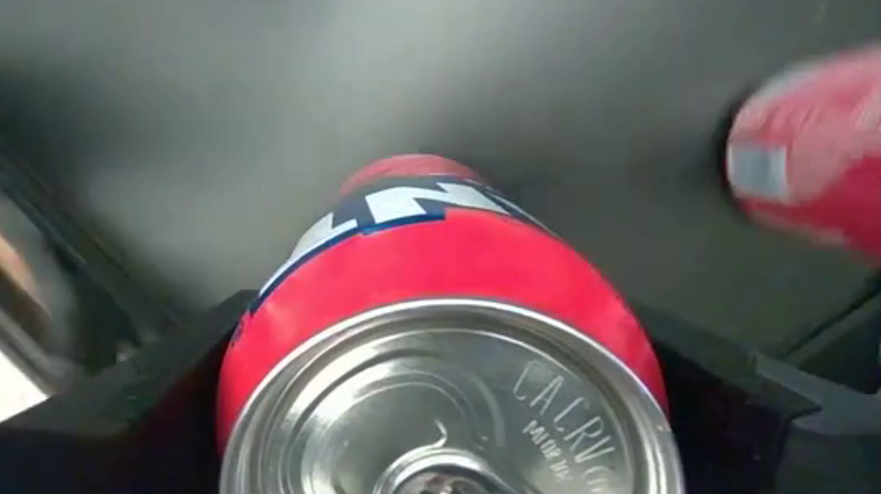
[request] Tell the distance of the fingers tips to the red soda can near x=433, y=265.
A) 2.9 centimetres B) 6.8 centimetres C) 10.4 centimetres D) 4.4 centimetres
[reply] D
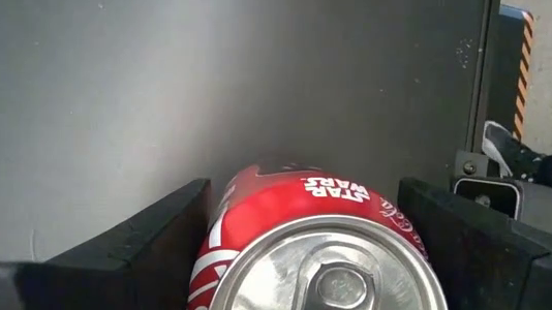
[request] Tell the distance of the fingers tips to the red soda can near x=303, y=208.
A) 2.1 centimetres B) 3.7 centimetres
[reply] B
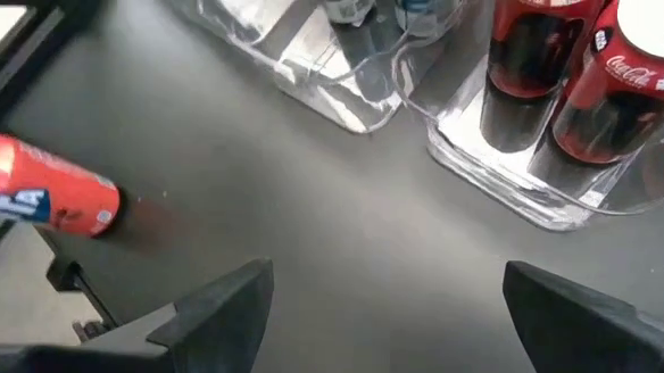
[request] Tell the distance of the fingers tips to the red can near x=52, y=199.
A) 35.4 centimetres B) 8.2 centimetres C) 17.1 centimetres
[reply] A
